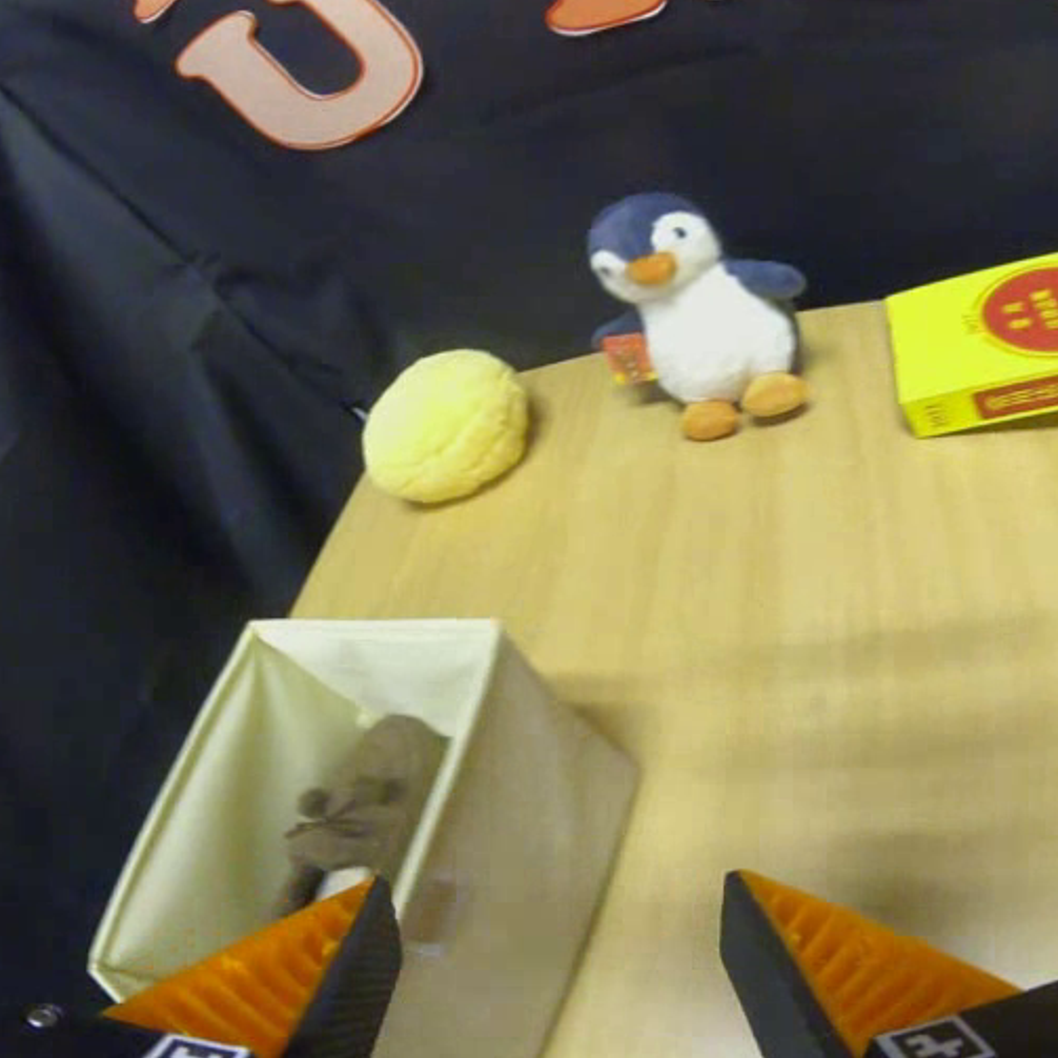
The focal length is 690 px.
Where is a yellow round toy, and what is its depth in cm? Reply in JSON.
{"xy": [444, 421], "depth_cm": 57.3}
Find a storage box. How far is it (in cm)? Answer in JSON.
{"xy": [499, 880], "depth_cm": 26.4}
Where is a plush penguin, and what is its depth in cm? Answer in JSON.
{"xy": [716, 316], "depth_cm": 46.9}
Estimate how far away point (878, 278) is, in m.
0.57
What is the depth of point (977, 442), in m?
0.41
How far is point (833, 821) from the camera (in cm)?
32.3
